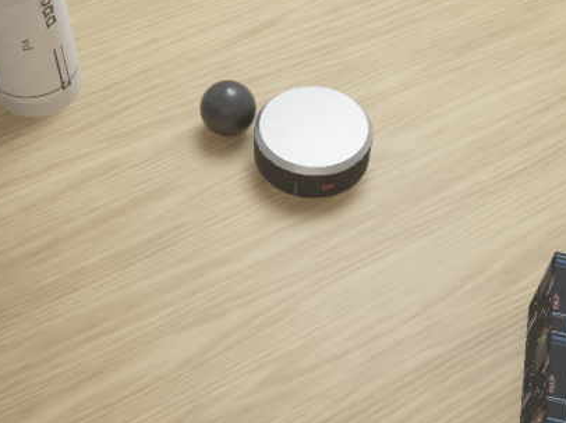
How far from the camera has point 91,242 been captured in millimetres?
589

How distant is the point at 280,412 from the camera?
0.520 meters

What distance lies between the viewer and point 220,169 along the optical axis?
631mm

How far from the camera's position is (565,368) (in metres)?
0.470

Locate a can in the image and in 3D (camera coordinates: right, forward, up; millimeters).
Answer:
(312, 142), at (21, 602, 48)

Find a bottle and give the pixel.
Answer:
(14, 0)

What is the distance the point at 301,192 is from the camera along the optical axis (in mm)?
607

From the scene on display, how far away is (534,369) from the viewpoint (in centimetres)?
50.7

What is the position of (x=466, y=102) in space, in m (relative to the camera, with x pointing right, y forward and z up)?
(0.143, 0.677, 0.086)

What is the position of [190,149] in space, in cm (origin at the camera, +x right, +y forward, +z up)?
(-7.0, 64.2, 4.7)

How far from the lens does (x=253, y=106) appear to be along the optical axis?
62.9 cm

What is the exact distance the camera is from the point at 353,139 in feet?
1.983
